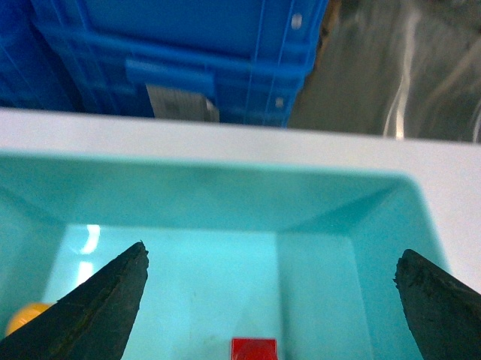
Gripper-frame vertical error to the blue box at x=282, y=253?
12 cm down
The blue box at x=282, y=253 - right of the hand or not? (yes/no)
yes
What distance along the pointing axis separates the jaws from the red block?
~5 cm
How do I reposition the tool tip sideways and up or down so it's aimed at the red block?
1 cm to the left, then 14 cm down
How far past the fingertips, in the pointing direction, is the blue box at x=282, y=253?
~13 cm
